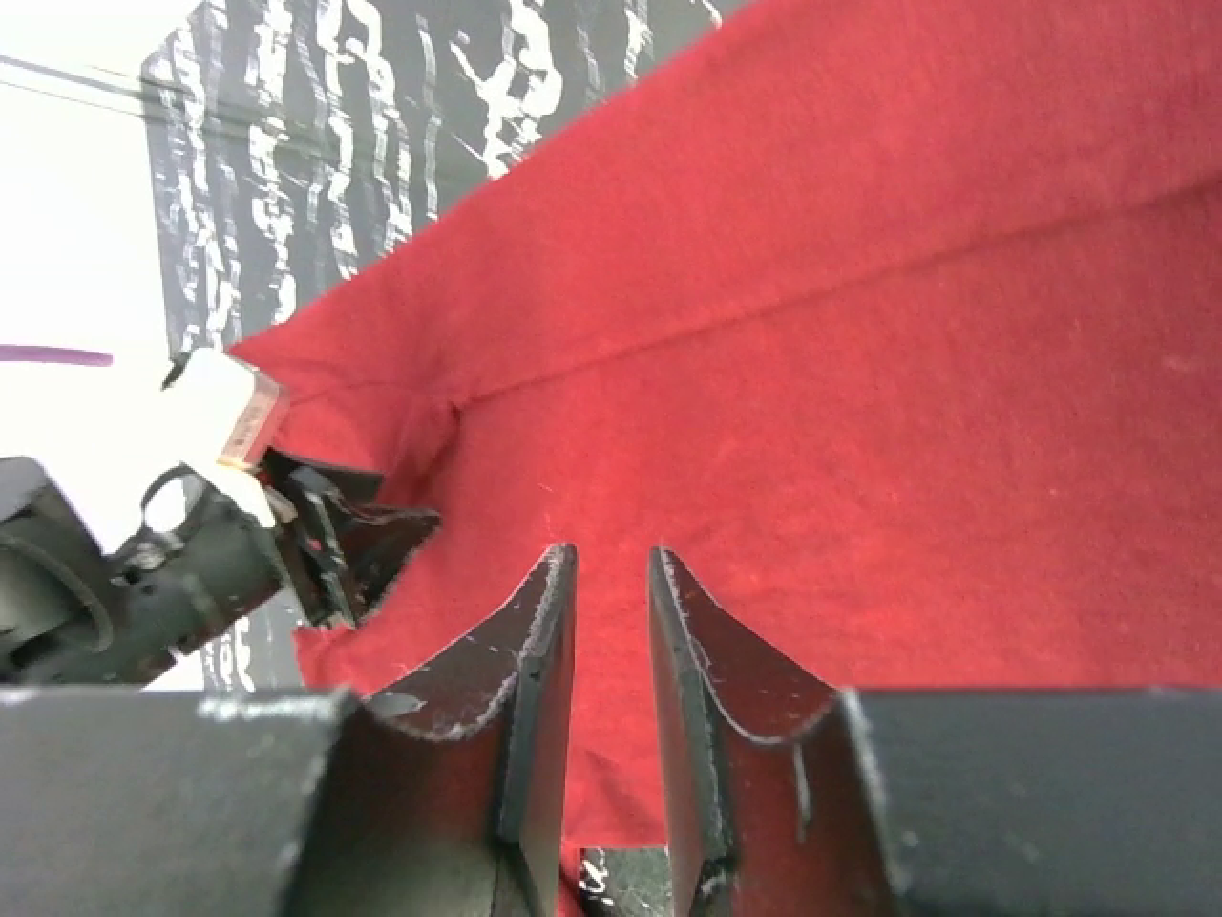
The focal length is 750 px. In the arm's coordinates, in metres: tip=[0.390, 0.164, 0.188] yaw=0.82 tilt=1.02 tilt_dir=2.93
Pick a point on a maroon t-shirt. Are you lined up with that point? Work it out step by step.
Maroon t-shirt: at (846, 319)
Going straight down, the gripper lands at: (910, 498)
Offset right in the picture: about -0.022 m
Offset up in the picture: about 0.068 m
Picture right, in the arm's axes = (cos(yaw), sin(yaw)) = (cos(0.82), sin(0.82)) = (0.682, 0.731)
Picture up, in the arm's axes = (-sin(yaw), cos(yaw)) = (-0.731, 0.682)
Move = offset right * picture right + offset up * picture up = -0.022 * (0.682, 0.731) + 0.068 * (-0.731, 0.682) = (-0.065, 0.030) m
Target = tip + move = (0.390, 0.164) + (-0.065, 0.030) = (0.325, 0.194) m
Distance to move = sqrt((-0.065)^2 + 0.030^2) = 0.072 m
Lined up (within 0.02 m)? 0.072 >= 0.02, so no
